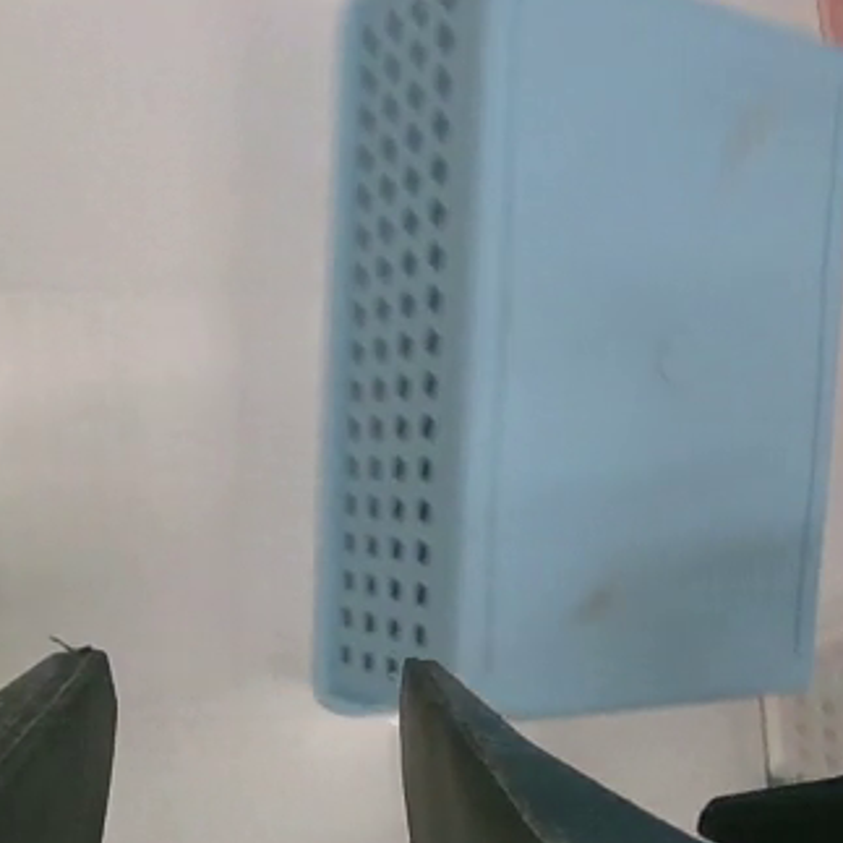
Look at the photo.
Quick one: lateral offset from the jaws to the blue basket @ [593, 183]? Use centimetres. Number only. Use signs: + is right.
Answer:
11.0
